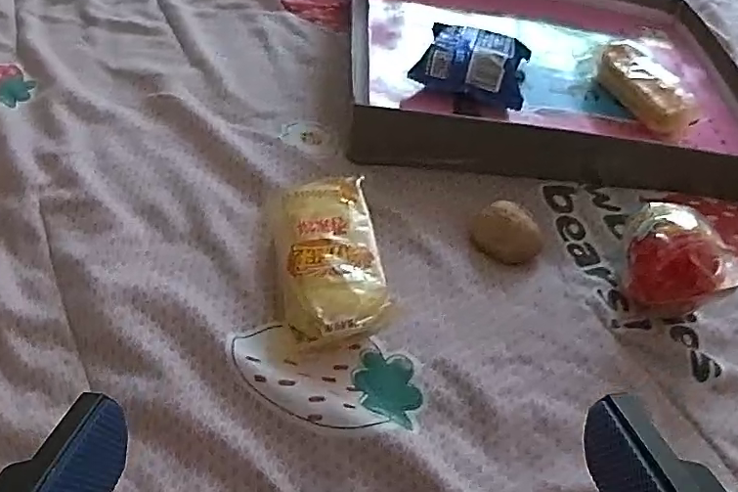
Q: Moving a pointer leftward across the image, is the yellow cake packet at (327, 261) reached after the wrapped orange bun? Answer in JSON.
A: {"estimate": "yes"}
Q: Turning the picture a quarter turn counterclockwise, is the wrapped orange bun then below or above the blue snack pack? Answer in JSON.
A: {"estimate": "above"}
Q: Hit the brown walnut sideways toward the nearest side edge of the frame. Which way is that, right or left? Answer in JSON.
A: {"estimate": "right"}
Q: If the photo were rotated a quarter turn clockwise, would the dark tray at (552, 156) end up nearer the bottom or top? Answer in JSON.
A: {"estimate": "bottom"}
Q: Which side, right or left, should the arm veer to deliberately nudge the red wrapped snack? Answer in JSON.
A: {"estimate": "right"}
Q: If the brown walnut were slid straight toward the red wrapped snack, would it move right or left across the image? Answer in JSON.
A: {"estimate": "right"}
